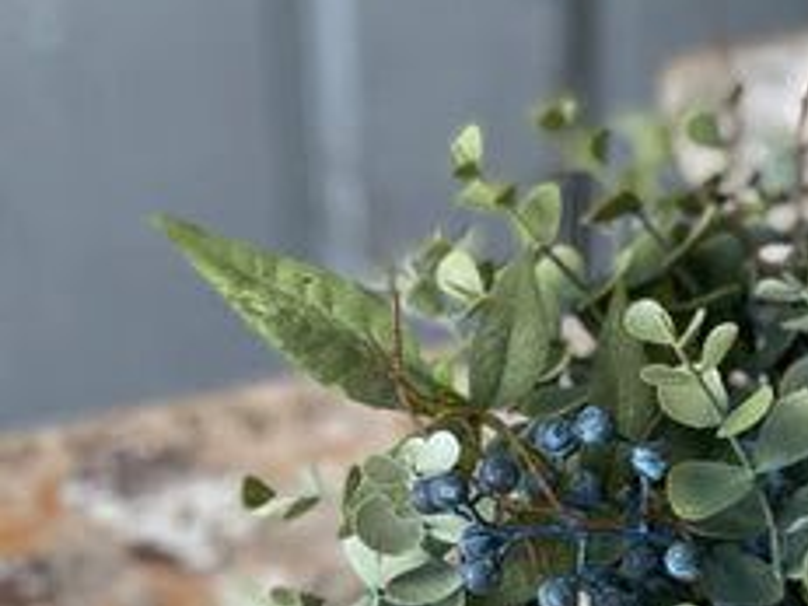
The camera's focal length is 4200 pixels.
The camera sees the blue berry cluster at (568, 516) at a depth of 33 in.
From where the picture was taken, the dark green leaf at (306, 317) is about 33 in away.
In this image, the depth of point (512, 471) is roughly 32 in.
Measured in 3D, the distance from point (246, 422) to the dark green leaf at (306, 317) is 16 in.
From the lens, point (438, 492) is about 32 in away.
